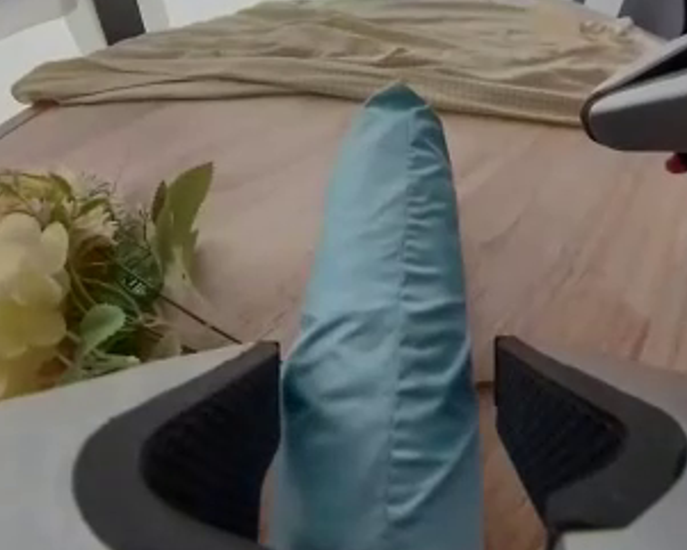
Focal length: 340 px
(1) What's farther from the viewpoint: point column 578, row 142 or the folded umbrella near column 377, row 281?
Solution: Point column 578, row 142, by depth.
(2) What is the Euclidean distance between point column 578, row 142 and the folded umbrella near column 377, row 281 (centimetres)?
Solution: That's roughly 24.7 centimetres.
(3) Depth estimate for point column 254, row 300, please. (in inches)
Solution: 7.2 inches, roughly.
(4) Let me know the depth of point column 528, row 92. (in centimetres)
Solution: It's about 25.1 centimetres away.
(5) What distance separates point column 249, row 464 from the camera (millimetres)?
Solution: Its depth is about 85 millimetres.
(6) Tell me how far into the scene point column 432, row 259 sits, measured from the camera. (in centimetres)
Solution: Estimated at 12.0 centimetres.
